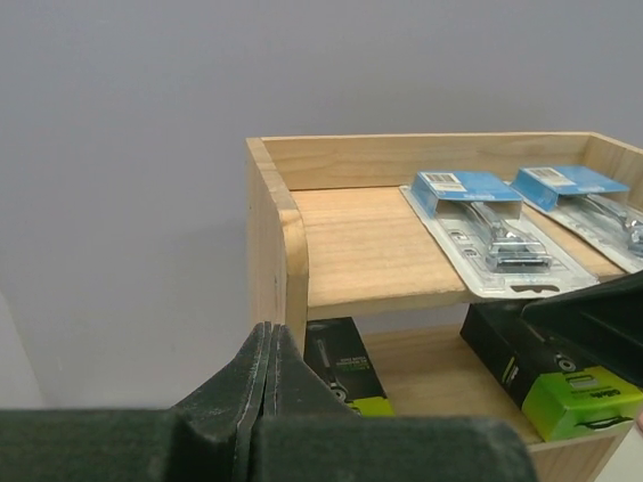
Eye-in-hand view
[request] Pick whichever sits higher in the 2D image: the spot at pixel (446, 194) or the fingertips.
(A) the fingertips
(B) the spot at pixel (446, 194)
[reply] (B) the spot at pixel (446, 194)
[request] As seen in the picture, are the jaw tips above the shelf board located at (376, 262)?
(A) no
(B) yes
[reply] (A) no
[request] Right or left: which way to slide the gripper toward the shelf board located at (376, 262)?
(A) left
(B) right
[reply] (B) right
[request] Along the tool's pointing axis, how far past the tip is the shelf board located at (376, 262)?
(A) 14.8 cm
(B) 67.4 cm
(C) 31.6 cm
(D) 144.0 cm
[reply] (A) 14.8 cm
